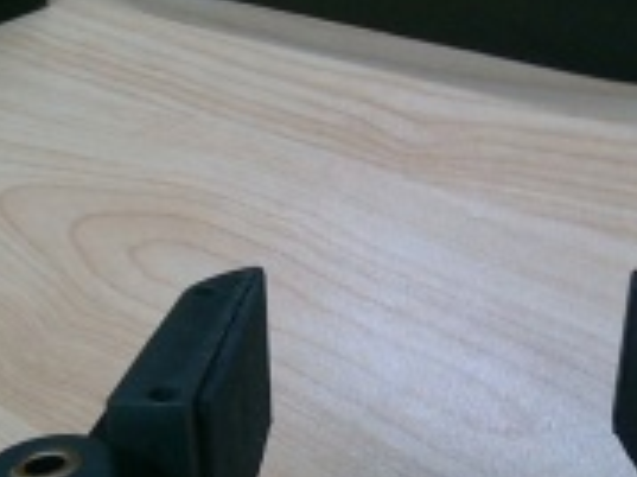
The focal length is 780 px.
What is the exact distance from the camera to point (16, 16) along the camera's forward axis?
277mm

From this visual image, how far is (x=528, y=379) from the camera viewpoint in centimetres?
14.2

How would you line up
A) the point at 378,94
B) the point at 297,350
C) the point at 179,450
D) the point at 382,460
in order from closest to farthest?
the point at 179,450 → the point at 382,460 → the point at 297,350 → the point at 378,94

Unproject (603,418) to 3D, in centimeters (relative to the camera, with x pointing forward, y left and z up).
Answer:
(13.3, -5.1, -3.2)

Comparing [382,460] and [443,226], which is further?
[443,226]

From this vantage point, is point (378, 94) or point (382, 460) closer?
point (382, 460)

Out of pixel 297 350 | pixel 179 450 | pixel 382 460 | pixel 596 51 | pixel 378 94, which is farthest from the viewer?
pixel 378 94

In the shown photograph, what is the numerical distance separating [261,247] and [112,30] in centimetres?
11.5

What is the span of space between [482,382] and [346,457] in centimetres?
2.9

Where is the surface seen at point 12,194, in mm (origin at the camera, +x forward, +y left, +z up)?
(215, 81, 11)

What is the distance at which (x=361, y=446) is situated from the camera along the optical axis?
0.462 feet

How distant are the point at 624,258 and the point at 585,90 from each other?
0.176ft

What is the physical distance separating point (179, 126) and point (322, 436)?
106mm

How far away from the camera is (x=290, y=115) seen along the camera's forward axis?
0.210 m

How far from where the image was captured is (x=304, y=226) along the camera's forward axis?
181 mm

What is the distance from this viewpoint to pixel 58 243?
0.198 meters

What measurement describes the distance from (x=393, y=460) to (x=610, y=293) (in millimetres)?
55

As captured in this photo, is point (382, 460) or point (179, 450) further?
point (382, 460)

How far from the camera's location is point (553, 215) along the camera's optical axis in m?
0.166

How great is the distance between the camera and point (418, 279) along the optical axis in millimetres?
164

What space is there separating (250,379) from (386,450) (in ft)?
0.185

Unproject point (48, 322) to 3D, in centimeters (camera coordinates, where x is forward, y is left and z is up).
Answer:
(18.1, 6.1, -1.9)

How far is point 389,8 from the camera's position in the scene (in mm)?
217
